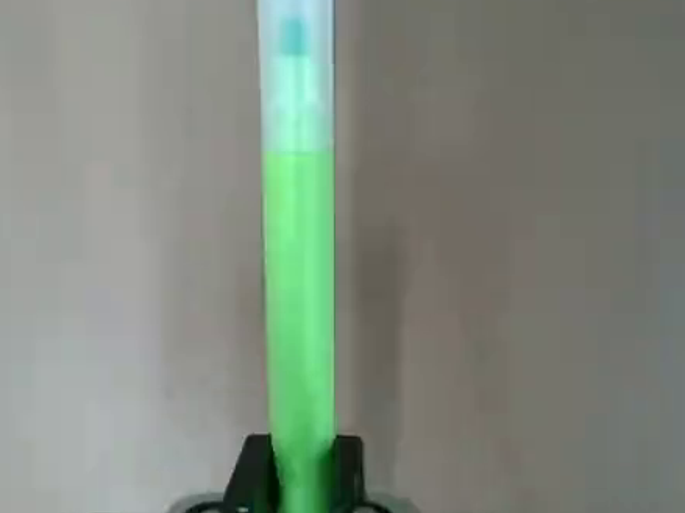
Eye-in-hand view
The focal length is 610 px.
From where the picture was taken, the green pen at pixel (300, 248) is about 12.7 cm away.
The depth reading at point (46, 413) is 23.2 cm.
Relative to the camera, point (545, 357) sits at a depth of 23.3 cm.
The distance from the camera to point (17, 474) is 23.4 cm.
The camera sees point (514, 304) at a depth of 23.0 cm.
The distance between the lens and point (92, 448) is 23.4 cm.
